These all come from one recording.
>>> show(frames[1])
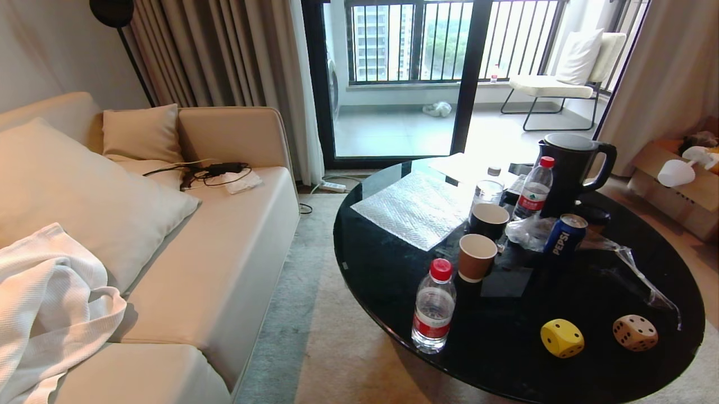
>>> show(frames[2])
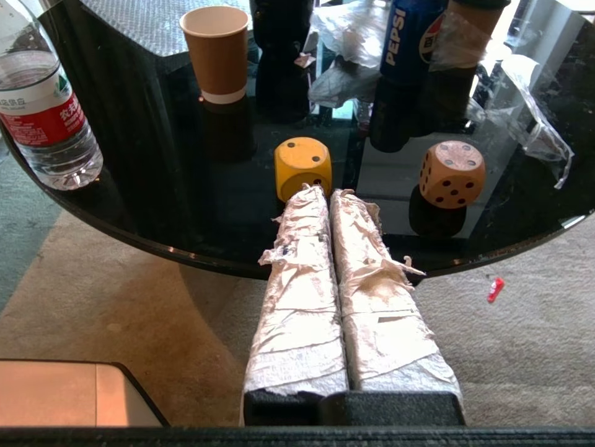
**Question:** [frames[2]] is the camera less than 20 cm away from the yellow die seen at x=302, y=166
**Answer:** No.

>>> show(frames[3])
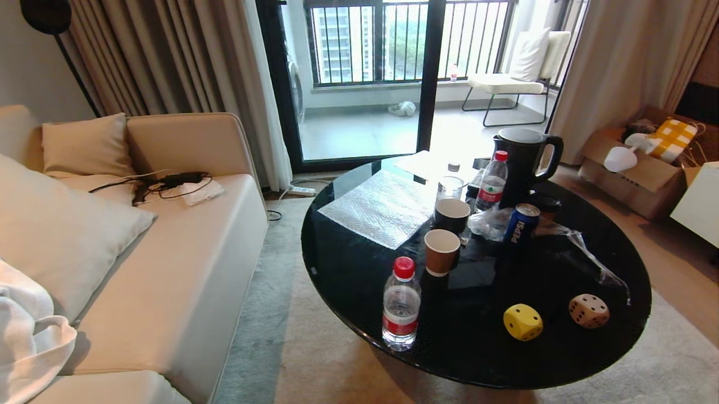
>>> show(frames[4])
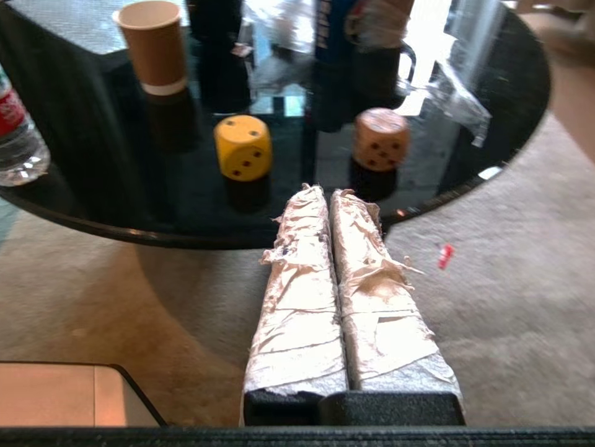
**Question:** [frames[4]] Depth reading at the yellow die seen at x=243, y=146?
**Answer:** Depth: 38.4 cm.

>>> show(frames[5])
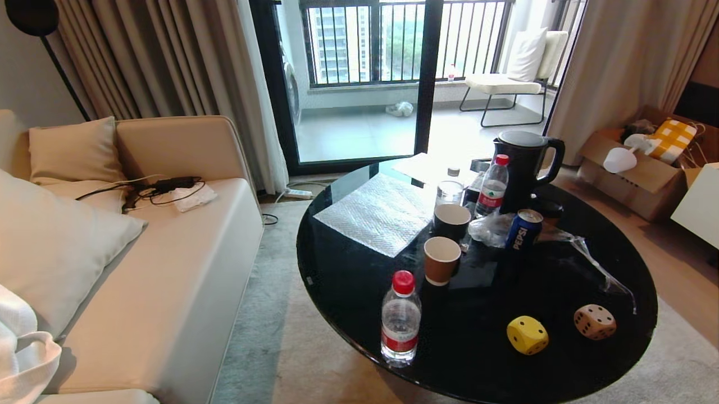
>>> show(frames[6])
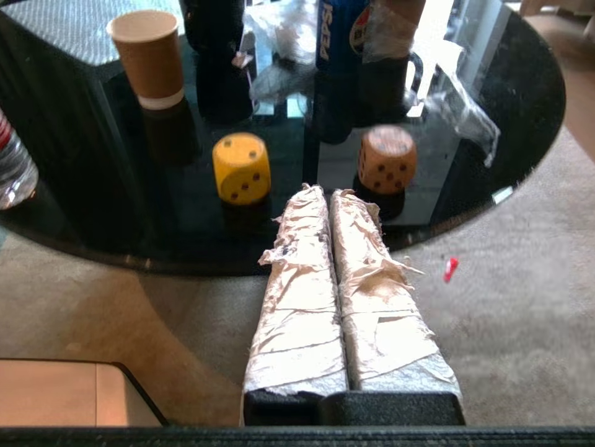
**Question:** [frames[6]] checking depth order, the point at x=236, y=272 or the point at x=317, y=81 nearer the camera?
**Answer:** Going with the point at x=236, y=272.

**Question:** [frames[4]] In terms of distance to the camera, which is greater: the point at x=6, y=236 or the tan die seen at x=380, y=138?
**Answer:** The point at x=6, y=236, it's more distant.

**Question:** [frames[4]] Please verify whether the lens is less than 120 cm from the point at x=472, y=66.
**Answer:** Yes.

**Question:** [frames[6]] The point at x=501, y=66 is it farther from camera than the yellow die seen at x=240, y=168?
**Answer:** Yes.

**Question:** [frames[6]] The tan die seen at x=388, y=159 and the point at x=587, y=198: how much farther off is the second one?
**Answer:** 63.4 cm, approximately.

